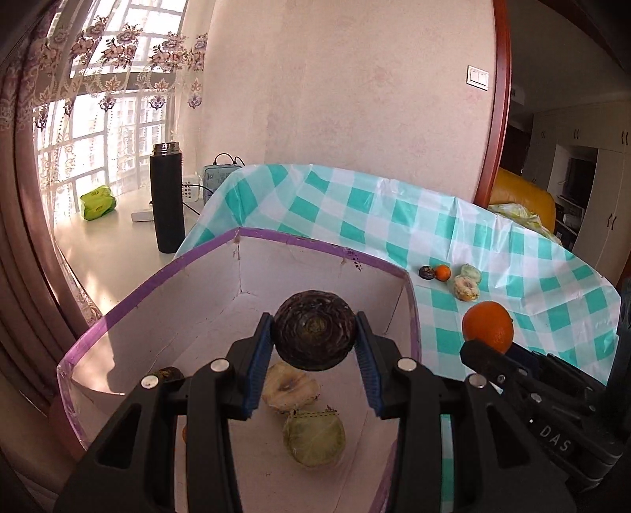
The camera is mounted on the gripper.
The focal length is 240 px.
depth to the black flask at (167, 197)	38cm
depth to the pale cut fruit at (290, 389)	22cm
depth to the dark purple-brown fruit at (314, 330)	11cm
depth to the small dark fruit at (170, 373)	21cm
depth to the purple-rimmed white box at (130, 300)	19cm
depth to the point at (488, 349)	11cm
